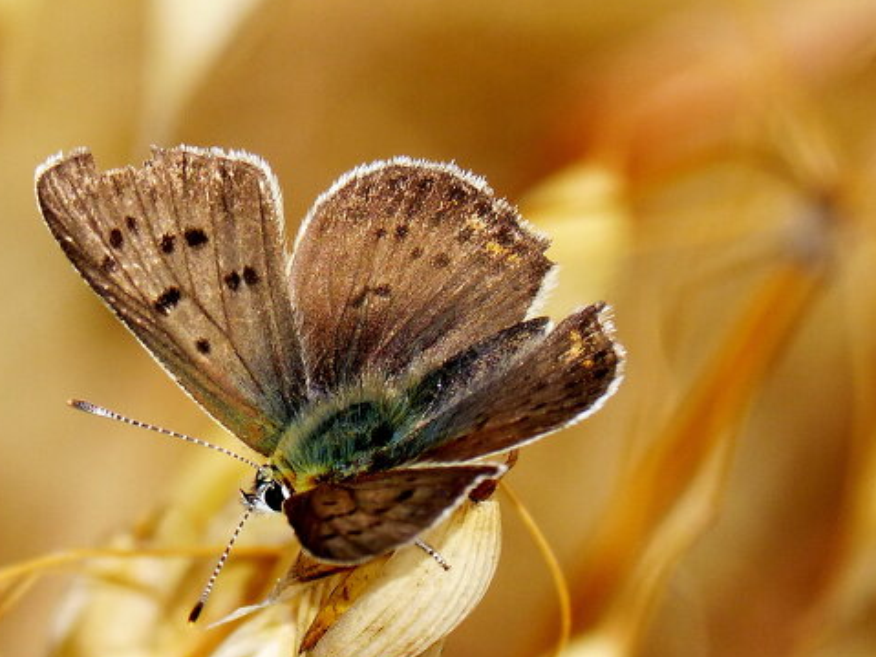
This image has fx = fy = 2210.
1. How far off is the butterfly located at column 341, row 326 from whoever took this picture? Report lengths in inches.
The distance from the camera to the butterfly located at column 341, row 326 is 4.0 in.
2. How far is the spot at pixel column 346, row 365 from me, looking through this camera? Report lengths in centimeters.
Looking through the camera, the spot at pixel column 346, row 365 is about 10.2 cm away.
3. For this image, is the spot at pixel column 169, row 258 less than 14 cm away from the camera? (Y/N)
Y
